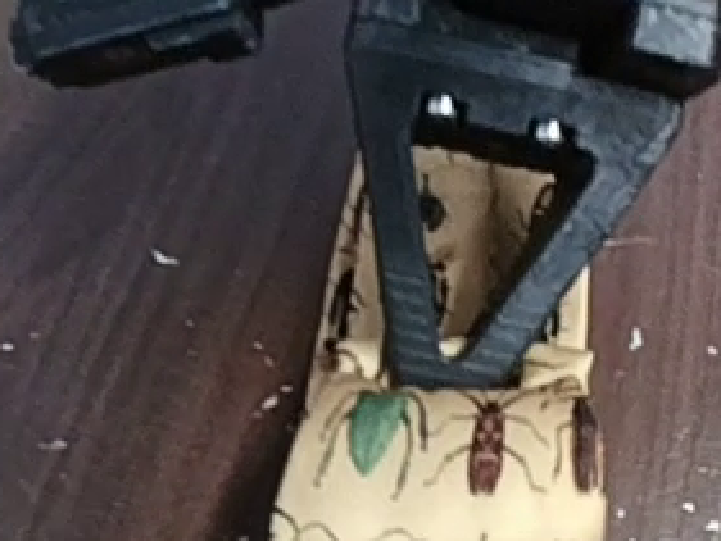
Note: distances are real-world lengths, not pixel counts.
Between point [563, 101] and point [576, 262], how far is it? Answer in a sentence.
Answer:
distance from point [576, 262] to point [563, 101] is roughly 3.1 cm
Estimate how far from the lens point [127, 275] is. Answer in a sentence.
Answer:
The z-distance from the camera to point [127, 275] is 22.9 cm.
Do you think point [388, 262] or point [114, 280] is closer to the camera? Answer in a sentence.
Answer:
Point [388, 262] and point [114, 280] differ in depth, and the closer of them is point [388, 262].
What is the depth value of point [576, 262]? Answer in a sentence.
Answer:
The depth at point [576, 262] is 16.2 cm.
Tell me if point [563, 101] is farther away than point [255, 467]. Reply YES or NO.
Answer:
NO
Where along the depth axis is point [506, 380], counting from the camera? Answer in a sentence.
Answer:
The distance between the lens and point [506, 380] is 16.8 cm.
